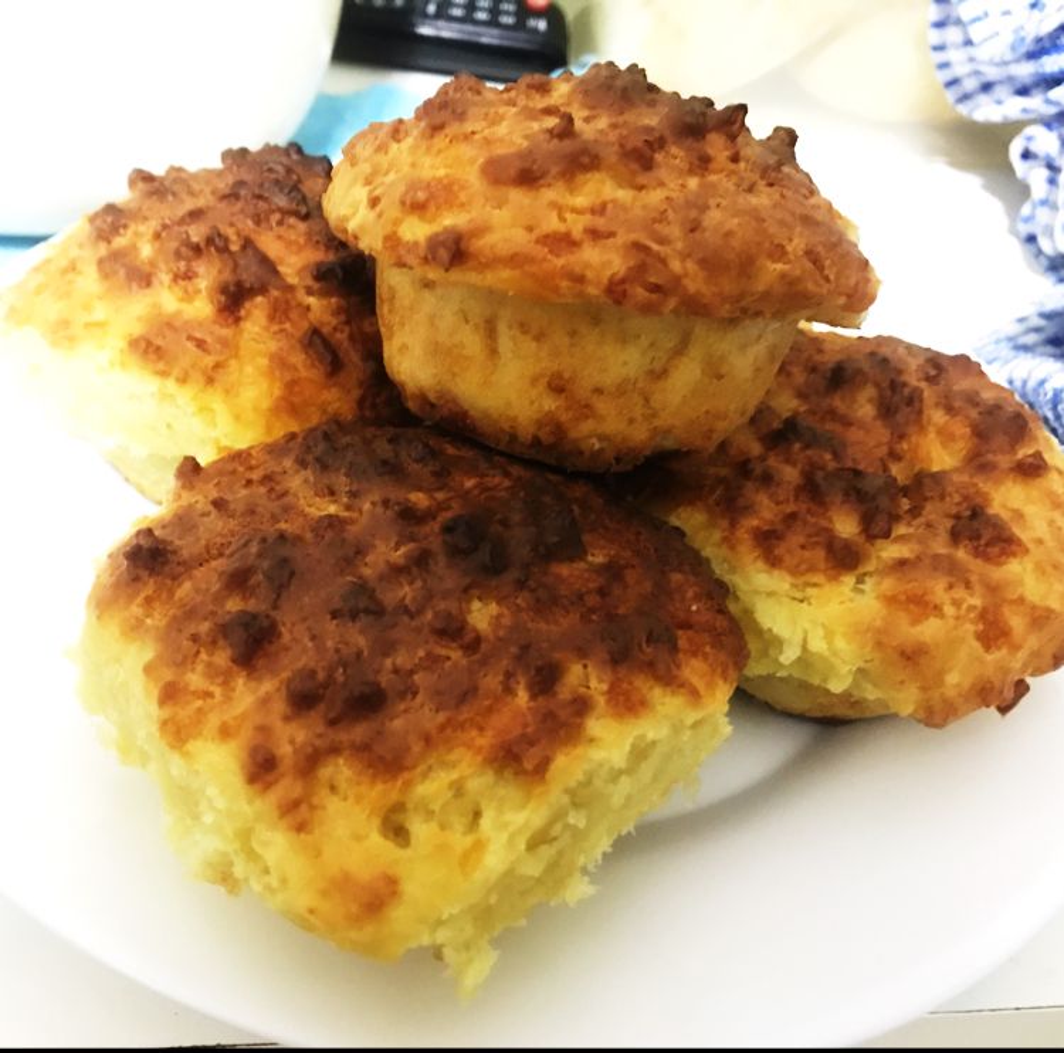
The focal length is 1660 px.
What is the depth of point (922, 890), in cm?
21.1
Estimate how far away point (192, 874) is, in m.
0.201
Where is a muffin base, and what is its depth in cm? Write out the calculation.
Pixel: (571, 371)
Opposite edges: (386, 348), (763, 393)
Size in the image = √((763 − 386)² + (393 − 348)²) = 380 px
True size ≈ 5.4 cm
Depth = focal length × true size ÷ size in the image = 1660 × 5.4 ÷ 380 = 23.6 cm
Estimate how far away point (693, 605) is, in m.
0.226
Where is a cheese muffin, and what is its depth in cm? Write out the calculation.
Pixel: (405, 679)
Opposite edges: (81, 650), (722, 713)
Size in the image = √((722 − 81)² + (713 − 650)²) = 644 px
True size ≈ 8.1 cm
Depth = focal length × true size ÷ size in the image = 1660 × 8.1 ÷ 644 = 20.9 cm
